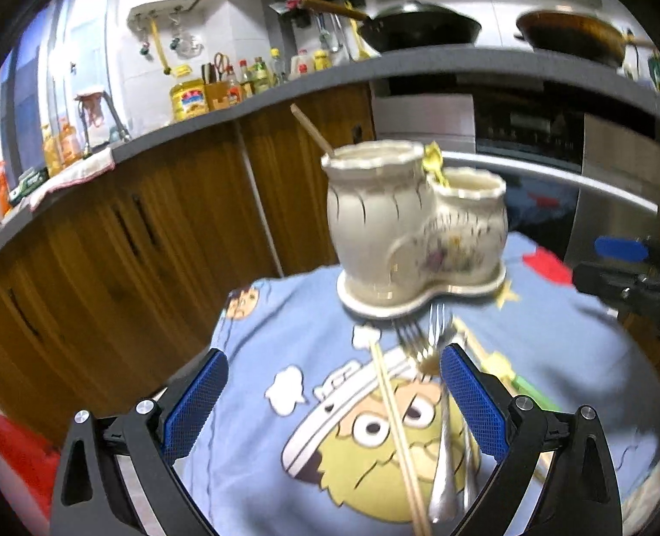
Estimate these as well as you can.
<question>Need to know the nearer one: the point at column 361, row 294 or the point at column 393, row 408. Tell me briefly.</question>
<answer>the point at column 393, row 408</answer>
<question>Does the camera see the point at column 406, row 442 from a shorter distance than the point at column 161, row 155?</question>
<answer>yes</answer>
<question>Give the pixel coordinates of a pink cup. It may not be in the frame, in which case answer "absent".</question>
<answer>absent</answer>
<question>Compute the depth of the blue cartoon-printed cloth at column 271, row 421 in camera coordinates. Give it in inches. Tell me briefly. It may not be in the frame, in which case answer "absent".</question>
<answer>Looks like 7.0 inches.</answer>
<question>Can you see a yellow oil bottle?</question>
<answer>yes</answer>
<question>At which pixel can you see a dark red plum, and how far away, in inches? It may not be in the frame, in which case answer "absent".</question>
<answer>absent</answer>
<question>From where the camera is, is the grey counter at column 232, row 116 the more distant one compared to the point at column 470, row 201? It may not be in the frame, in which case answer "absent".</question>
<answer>yes</answer>
